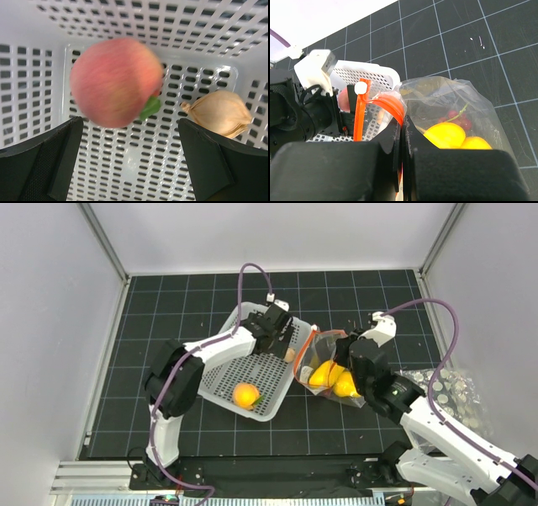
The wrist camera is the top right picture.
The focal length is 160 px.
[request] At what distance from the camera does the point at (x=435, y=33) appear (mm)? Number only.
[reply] 423
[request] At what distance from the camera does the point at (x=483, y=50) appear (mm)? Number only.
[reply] 356
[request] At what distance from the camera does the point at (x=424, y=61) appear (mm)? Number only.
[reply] 411
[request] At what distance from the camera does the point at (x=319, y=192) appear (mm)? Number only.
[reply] 29
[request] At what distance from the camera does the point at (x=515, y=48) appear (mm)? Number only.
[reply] 330
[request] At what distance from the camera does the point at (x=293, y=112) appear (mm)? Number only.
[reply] 206
